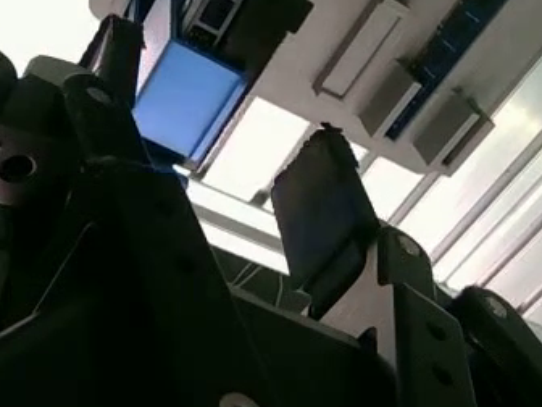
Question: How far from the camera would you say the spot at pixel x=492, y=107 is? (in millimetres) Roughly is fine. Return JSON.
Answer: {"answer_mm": 359}

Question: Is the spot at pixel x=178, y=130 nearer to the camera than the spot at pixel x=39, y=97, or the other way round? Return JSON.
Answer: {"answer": "spot at pixel x=39, y=97"}

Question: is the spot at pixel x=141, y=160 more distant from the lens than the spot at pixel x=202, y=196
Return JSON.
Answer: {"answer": false}

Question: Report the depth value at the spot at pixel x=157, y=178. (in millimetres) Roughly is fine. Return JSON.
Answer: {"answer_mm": 92}

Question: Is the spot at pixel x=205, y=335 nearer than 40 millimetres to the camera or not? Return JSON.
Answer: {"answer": false}

